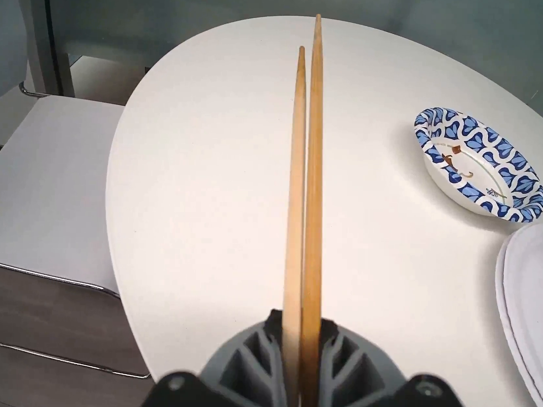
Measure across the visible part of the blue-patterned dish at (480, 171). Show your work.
Actual span: about 17.1 cm
Edges: (416, 117), (537, 217)
Span in the image = sqrt((537 - 416)^2 + (217 - 117)^2) = 157 px
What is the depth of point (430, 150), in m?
0.321
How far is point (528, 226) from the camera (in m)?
0.318
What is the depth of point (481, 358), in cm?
24.1
